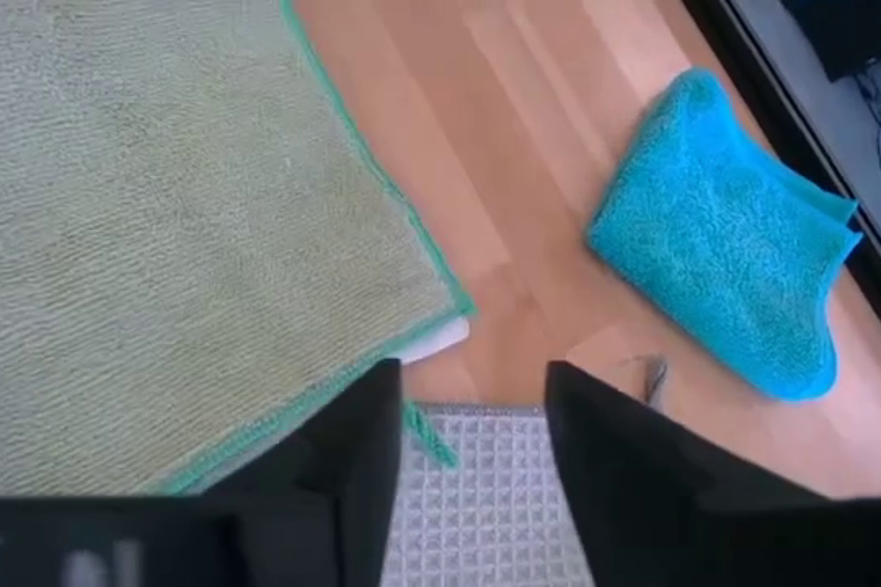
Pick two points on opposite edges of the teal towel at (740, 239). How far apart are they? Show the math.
Physical size: about 14.0 cm
Edge pixels: (631, 144), (824, 312)
Size in the image = sqrt((824 - 631)^2 + (312 - 144)^2) = 256 px
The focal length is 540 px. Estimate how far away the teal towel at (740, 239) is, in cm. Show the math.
Distance = focal length * physical size / size in the image = 540 * 14.0 / 256 = 29.5 cm
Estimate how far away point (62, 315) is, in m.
0.166
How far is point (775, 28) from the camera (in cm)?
221.6
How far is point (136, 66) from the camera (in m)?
0.201
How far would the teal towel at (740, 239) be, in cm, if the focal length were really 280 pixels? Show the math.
Distance = focal length * physical size / size in the image = 280 * 14.0 / 256 = 15.3 cm
